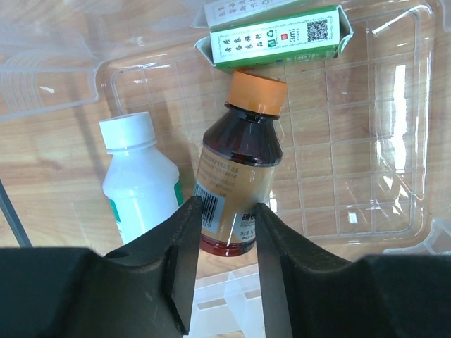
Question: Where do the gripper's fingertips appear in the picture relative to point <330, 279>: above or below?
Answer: Above

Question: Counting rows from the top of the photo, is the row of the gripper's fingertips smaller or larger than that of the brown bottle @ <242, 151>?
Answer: Larger

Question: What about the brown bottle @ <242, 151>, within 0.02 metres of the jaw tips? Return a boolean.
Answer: False

